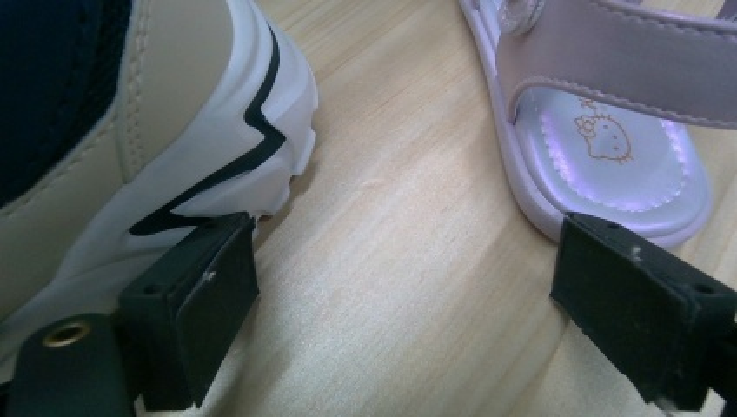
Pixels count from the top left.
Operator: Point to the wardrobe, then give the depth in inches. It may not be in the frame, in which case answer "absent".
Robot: absent
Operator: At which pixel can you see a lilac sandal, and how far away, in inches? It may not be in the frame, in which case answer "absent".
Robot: <600, 122>, 4.3 inches
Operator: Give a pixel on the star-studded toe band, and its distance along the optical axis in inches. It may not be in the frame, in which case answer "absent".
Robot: absent
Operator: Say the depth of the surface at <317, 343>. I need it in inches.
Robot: 3.8 inches
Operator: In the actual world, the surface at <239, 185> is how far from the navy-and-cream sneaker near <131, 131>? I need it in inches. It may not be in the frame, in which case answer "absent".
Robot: 1.1 inches
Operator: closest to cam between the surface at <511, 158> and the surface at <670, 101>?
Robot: the surface at <670, 101>
